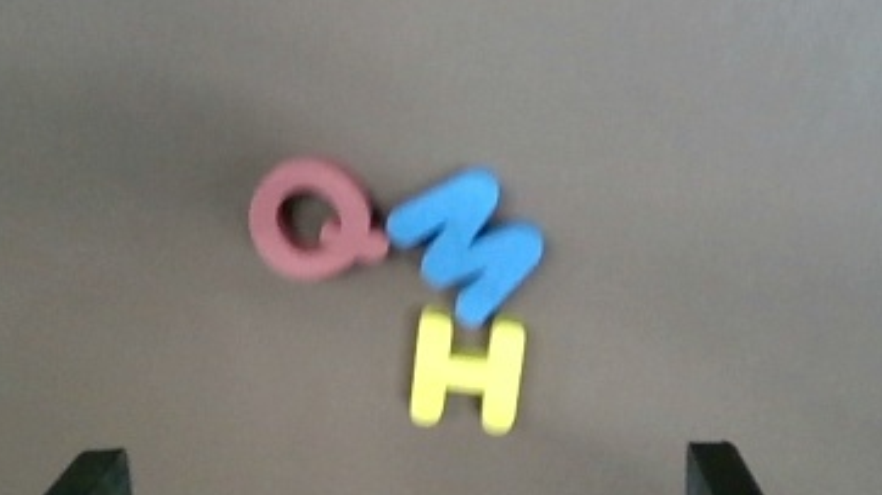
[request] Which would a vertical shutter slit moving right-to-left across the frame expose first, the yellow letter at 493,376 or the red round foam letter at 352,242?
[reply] the yellow letter
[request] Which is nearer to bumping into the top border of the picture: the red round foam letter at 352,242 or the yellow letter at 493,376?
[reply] the red round foam letter
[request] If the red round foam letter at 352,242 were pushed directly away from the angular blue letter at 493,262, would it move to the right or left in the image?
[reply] left
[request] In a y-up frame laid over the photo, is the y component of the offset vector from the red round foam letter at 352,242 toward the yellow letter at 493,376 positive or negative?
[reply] negative
